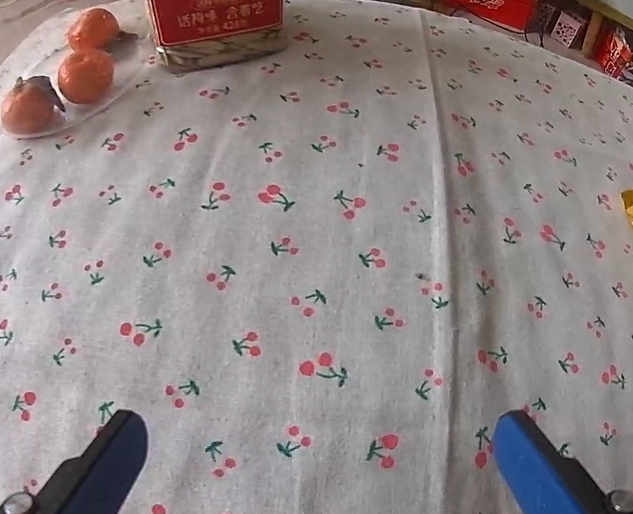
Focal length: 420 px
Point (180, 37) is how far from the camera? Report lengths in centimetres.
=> 22.8 cm
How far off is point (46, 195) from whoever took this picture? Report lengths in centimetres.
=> 19.9 cm
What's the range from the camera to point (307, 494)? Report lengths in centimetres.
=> 13.8 cm
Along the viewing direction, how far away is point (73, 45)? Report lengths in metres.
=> 0.247 m
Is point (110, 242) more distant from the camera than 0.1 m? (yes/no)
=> yes
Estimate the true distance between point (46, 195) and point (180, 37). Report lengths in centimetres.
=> 12.6 cm
